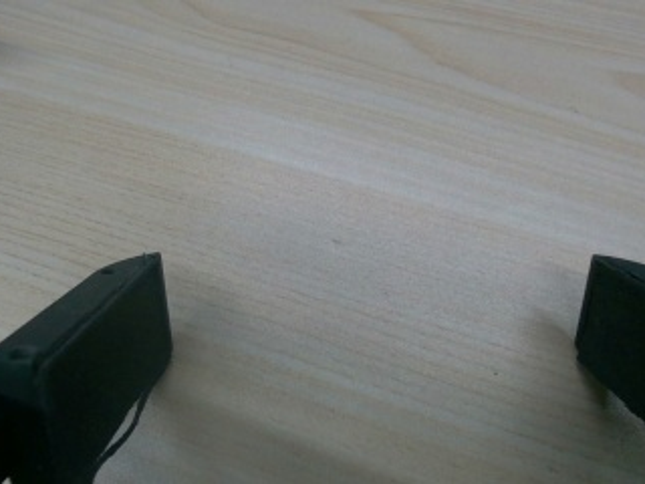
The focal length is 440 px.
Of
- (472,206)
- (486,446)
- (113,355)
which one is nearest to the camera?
(113,355)

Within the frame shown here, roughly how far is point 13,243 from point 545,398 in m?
0.13

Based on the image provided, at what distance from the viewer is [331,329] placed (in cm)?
9.9

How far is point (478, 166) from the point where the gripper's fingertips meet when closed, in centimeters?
4.2

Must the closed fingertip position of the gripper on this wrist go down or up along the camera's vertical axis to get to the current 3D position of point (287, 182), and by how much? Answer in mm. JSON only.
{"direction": "up", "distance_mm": 22}

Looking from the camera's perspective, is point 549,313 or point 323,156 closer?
point 549,313

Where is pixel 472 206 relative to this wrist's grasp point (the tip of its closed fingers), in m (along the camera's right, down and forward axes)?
(0.027, -0.016, 0.001)

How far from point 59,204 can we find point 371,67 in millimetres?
98

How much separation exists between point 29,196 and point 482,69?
0.447 feet

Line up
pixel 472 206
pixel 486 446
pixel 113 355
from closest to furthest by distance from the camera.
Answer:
pixel 113 355 → pixel 486 446 → pixel 472 206

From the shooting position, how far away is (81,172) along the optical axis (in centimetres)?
12.0

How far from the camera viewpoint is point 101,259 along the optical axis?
0.11 meters

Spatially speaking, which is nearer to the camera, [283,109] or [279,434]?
[279,434]

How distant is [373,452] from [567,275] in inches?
2.44

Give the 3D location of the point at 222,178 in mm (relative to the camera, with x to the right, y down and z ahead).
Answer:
(-27, -17, 119)

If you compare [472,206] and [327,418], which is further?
[472,206]

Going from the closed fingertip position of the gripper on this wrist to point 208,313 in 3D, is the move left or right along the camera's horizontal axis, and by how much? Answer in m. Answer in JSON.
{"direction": "left", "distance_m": 0.038}

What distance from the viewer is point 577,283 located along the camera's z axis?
0.10m

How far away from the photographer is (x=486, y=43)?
0.14m

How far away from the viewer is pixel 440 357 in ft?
0.31

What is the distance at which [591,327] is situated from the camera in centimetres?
8.0

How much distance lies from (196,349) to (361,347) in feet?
0.12

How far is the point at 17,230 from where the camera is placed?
0.11m

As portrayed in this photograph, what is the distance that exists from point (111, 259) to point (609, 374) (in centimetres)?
10.9

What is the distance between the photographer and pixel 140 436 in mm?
90

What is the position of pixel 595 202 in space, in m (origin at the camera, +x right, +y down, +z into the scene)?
(0.072, -0.010, 0.113)

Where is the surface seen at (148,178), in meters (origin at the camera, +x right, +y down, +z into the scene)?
(-0.047, -0.017, 0.119)
